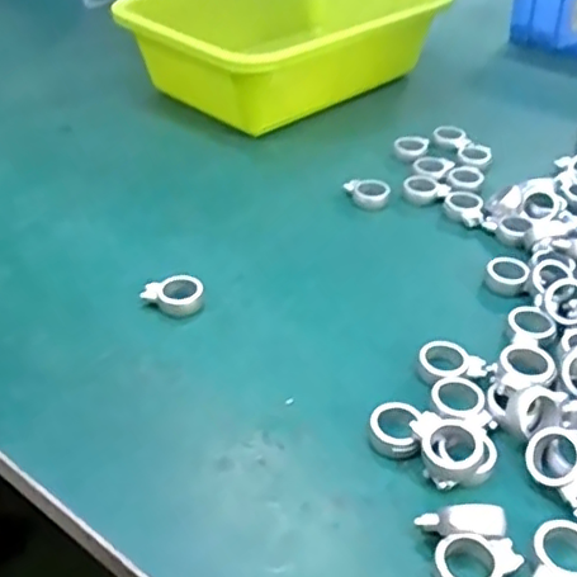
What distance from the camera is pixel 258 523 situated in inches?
11.92

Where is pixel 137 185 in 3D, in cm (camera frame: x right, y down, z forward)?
(-10.7, -7.3, 51.0)

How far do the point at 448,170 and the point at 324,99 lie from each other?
138 millimetres

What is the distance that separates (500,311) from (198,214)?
0.682ft

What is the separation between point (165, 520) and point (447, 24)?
2.260 feet

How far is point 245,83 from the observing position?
543 mm

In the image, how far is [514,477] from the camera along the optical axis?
316mm

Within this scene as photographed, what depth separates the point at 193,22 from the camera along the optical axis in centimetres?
67.6

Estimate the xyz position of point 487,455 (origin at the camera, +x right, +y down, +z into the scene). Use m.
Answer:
(0.086, 0.073, 0.312)

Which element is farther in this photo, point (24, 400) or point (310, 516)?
point (24, 400)

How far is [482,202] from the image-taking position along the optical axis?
0.487 metres

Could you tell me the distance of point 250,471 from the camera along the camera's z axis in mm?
322

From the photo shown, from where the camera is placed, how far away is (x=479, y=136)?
585 mm

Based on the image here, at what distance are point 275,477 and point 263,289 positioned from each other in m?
0.141

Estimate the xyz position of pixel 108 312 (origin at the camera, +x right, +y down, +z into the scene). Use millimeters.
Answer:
(-102, 14, 411)

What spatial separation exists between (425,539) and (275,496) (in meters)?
0.066

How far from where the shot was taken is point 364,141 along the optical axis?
23.09 inches

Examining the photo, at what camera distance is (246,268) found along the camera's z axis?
45.0 cm

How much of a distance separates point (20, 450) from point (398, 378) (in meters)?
0.183

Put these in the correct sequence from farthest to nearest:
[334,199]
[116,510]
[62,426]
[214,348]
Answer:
[334,199], [214,348], [62,426], [116,510]

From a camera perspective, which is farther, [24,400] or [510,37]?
[510,37]

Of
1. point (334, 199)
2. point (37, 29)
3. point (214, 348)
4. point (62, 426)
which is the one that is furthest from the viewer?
point (37, 29)

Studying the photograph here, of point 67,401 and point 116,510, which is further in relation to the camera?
point 67,401
